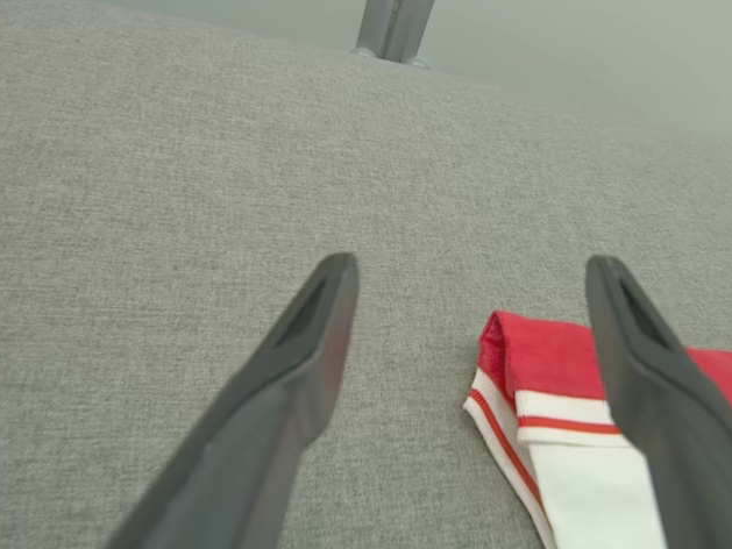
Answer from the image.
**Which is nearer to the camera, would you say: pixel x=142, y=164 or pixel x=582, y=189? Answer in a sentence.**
Out of pixel x=142, y=164 and pixel x=582, y=189, closest to the camera is pixel x=142, y=164.

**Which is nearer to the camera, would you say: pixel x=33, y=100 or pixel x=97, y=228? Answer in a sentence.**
Out of pixel x=33, y=100 and pixel x=97, y=228, closest to the camera is pixel x=97, y=228.

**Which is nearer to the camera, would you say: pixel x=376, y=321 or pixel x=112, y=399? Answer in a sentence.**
Out of pixel x=376, y=321 and pixel x=112, y=399, closest to the camera is pixel x=112, y=399.

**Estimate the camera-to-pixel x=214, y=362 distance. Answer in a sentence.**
From where the picture was taken, pixel x=214, y=362 is about 0.194m away.

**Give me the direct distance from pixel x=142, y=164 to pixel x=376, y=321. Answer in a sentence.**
The Euclidean distance from pixel x=142, y=164 to pixel x=376, y=321 measures 0.118m.

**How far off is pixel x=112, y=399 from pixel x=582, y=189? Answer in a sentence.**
Pixel x=582, y=189 and pixel x=112, y=399 sit about 0.256m from each other.

